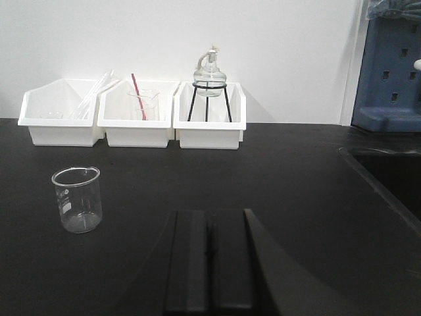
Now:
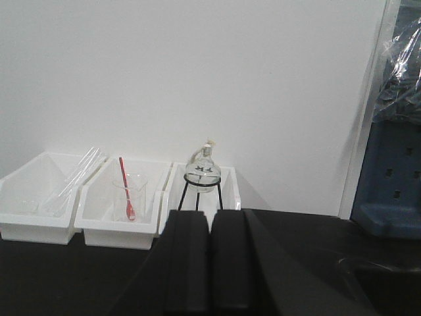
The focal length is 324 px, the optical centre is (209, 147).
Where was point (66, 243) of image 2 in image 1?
[91, 145]
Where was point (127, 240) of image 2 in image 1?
[145, 139]
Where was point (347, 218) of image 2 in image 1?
[348, 125]
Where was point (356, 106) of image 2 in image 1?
[352, 12]
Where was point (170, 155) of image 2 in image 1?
[178, 74]
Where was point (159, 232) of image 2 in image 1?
[174, 127]
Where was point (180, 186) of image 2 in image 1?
[189, 101]
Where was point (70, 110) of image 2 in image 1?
[82, 35]
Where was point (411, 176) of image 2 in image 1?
[407, 78]
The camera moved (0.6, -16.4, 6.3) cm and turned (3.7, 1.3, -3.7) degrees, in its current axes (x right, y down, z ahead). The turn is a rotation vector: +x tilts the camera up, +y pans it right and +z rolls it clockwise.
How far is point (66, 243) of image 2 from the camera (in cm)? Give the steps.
Match in image 1: (91, 145)
Lens distortion: small
Without the rotation = (91, 145) rotated by (-3.7, -1.3, 3.7) degrees = (82, 158)
Shift in y = 158 − 243 = -85 px
Pixels from centre = 158 − 147 = 11 px
Depth = (focal length × move down − pixels from centre × move ahead) ÷ shift = (324 × (-16.4) − 11 × 6.3) ÷ (-85) = (-5313.6 − 69.3) ÷ (-85) = -5382.9 ÷ (-85) = 63.3 cm
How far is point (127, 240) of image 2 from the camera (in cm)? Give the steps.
Match in image 1: (145, 139)
Lens distortion: small
Without the rotation = (145, 139) rotated by (-3.7, -1.3, 3.7) degrees = (137, 156)
Shift in y = 156 − 240 = -84 px
Pixels from centre = 156 − 147 = 9 px
Depth = (focal length × move down − pixels from centre × move ahead) ÷ shift = (324 × (-16.4) − 9 × 6.3) ÷ (-84) = (-5313.6 − 56.7) ÷ (-84) = -5370.3 ÷ (-84) = 63.9 cm
